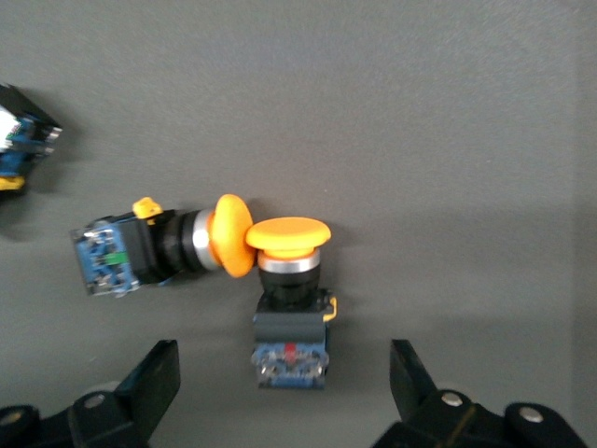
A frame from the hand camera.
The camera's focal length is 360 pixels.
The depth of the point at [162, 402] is 13 cm.
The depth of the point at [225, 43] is 17 cm.
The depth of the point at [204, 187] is 18 cm.
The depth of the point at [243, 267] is 17 cm.
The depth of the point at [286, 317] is 17 cm.
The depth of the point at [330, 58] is 17 cm.
